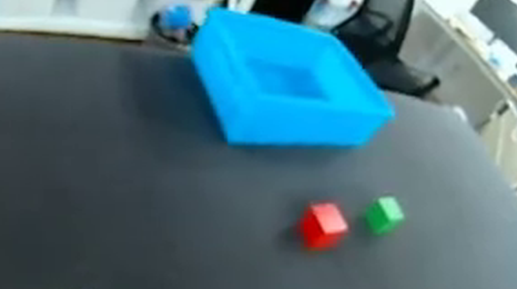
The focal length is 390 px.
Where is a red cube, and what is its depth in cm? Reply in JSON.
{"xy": [323, 224], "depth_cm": 34.5}
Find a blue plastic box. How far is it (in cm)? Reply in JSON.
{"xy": [283, 82], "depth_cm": 53.1}
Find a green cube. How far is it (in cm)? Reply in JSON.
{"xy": [385, 215], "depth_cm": 40.0}
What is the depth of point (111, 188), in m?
0.301
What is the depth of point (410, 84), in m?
1.593
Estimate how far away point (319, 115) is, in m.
0.418
